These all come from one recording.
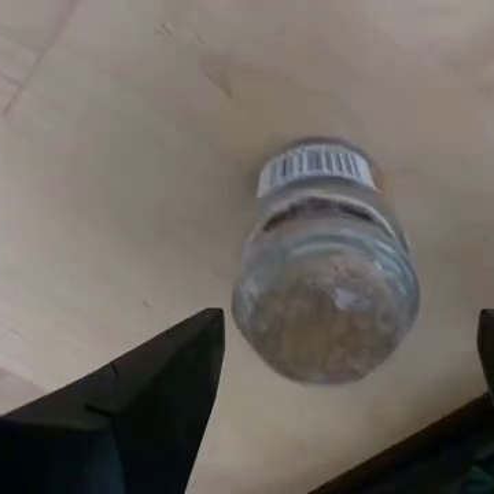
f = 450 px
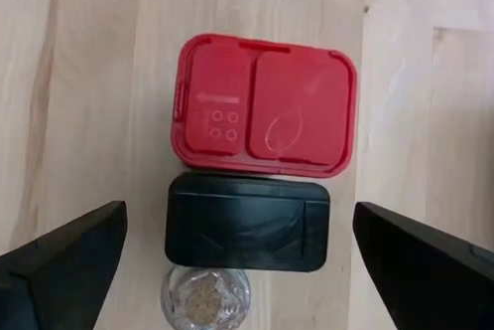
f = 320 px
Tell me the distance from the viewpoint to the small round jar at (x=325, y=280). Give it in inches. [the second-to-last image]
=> Looks like 3.2 inches.
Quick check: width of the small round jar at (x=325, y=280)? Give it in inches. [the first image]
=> It's about 1.4 inches across.
